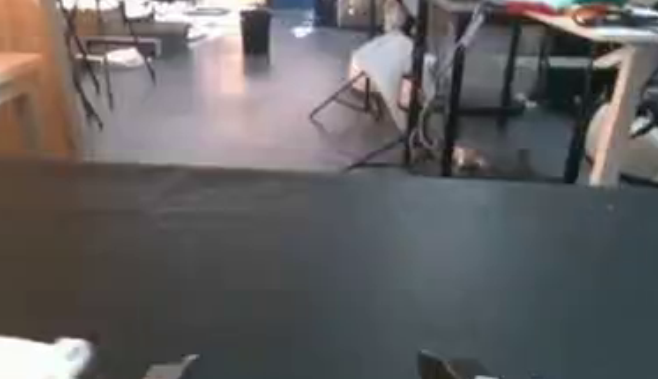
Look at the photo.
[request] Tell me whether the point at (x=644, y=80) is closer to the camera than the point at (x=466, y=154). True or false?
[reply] true
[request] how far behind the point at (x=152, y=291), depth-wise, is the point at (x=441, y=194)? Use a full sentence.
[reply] The extra depth of the point at (x=441, y=194) over the point at (x=152, y=291) is 0.5 feet.
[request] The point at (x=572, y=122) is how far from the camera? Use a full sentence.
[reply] The point at (x=572, y=122) sits 11.4 feet from the camera.
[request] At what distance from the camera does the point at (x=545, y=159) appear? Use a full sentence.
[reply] The point at (x=545, y=159) is at a depth of 9.6 feet.
